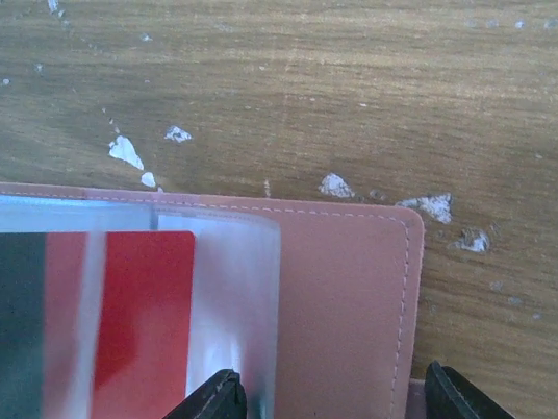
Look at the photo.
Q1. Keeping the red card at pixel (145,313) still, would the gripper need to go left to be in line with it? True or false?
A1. true

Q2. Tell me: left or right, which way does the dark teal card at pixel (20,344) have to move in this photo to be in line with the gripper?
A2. right

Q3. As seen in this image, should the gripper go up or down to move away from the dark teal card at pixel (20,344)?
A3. down

